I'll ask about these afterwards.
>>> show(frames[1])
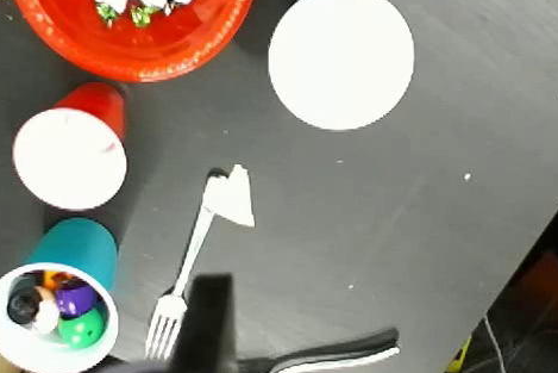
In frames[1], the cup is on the left.
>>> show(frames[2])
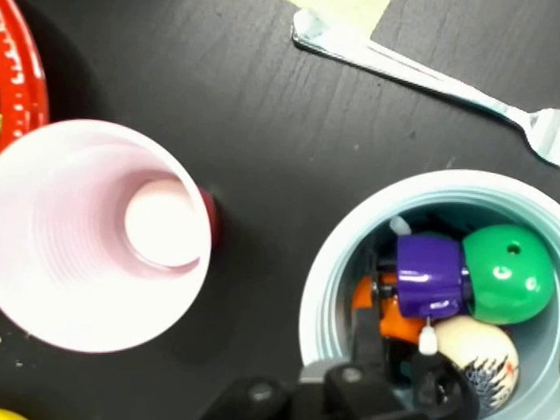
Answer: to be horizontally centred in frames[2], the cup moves right.
